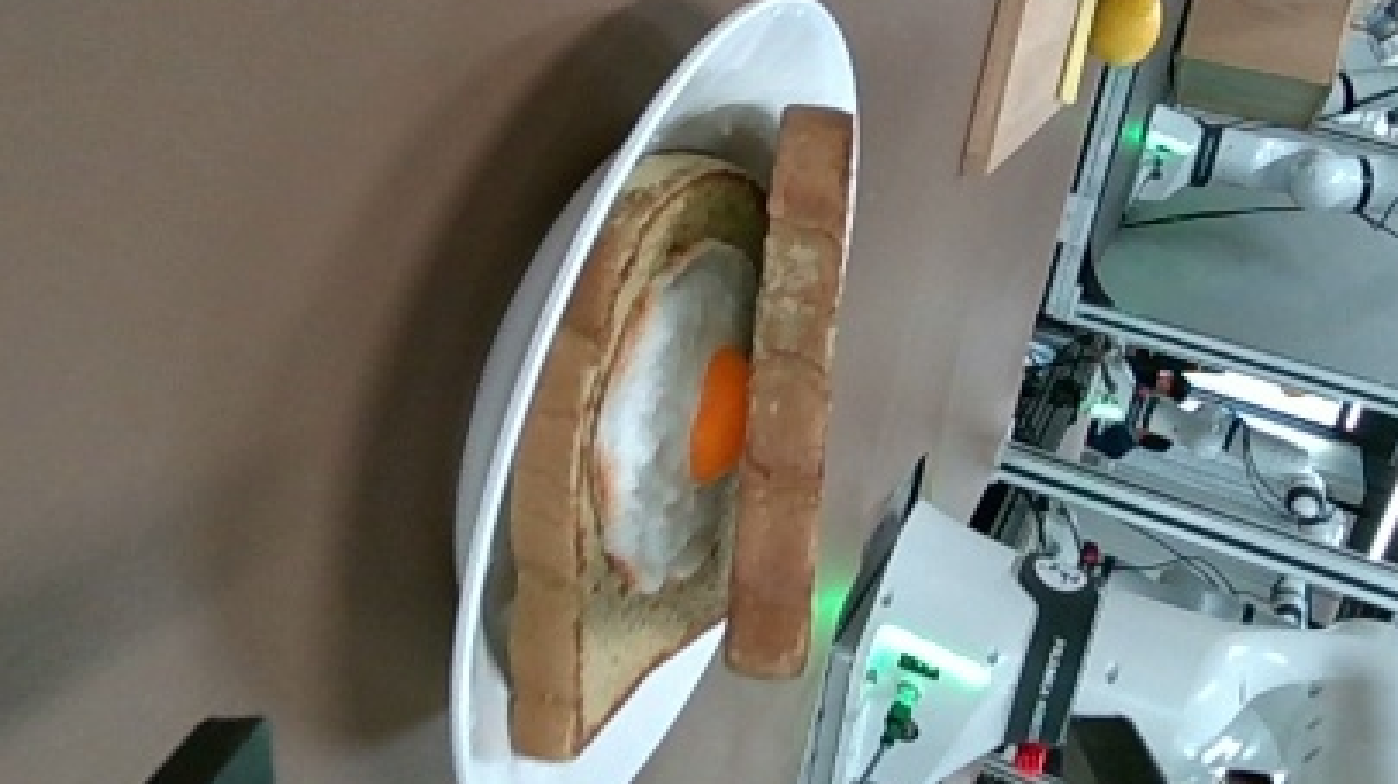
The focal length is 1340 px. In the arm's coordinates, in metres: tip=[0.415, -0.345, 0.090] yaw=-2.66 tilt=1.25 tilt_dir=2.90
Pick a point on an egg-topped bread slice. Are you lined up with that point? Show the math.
Egg-topped bread slice: pixel (643, 454)
Where the gripper would land if lowered straight down: (87, 500)
Gap right in the image ~ 0.097 m
Gap up in the image ~ -0.090 m, ignoring height (the point only appears above the landing spot because of the viewpoint)
Image right, in the arm's axes = (cos(yaw), sin(yaw)) = (cos(-2.66), sin(-2.66)) = (-0.886, -0.463)
Image up, in the arm's axes = (-sin(yaw), cos(yaw)) = (0.463, -0.886)
Move = gap right * image right + gap up * image up = 0.097 * (-0.886, -0.463) + (-0.090) * (0.463, -0.886) = (-0.128, 0.035) m
Goal = tip + move = (0.415, -0.345) + (-0.128, 0.035) = (0.287, -0.310) m
Length of the move = sqrt((-0.128)**2 + 0.035**2) = 0.133 m
Lined up (within 0.02 m)? 0.133 >= 0.02, so no
